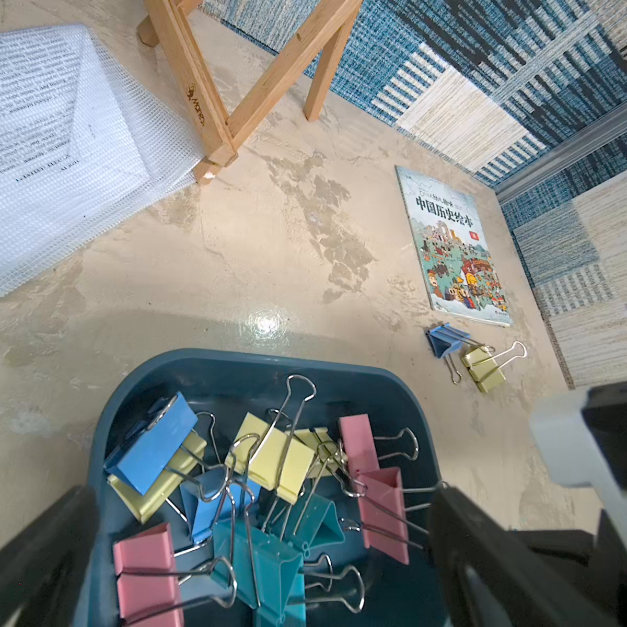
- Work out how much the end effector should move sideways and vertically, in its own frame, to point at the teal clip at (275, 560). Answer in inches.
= right by 0.2, then down by 4.7
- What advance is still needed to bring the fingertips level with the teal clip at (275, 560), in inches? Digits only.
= 2.0
